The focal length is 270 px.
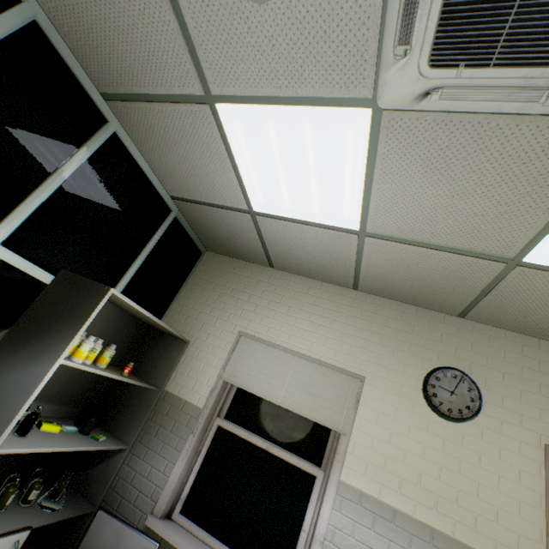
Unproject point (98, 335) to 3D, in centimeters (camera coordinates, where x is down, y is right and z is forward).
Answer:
(55, -159, 248)

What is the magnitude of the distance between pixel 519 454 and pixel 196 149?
3.40 metres

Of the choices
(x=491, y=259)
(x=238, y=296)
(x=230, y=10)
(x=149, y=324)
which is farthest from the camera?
(x=238, y=296)

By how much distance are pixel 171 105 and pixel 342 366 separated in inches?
101

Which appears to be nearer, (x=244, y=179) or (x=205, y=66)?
(x=205, y=66)

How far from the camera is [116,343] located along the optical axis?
2.68 meters

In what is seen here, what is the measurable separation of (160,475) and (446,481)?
2375mm

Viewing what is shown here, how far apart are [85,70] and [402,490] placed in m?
3.83

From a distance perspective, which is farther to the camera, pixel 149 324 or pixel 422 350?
pixel 149 324

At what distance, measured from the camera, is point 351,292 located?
3.02m

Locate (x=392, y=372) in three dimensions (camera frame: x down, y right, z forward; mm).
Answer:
(909, 1092, 2541)

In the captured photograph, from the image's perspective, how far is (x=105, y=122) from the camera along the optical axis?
7.09 ft

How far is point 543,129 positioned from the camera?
3.84ft

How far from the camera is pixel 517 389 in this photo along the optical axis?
7.53 feet

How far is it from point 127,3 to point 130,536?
3.60 m

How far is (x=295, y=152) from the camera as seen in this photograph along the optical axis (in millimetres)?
1776

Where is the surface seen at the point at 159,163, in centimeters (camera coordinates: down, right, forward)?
(-100, -103, 246)

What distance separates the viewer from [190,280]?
11.6 feet

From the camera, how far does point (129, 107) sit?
2025 millimetres

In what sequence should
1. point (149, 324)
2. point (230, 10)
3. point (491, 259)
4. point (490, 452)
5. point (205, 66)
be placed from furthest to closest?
1. point (149, 324)
2. point (490, 452)
3. point (491, 259)
4. point (205, 66)
5. point (230, 10)

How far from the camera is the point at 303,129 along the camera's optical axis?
162cm

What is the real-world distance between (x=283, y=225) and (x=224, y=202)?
60 cm

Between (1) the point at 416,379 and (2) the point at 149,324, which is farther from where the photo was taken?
(2) the point at 149,324
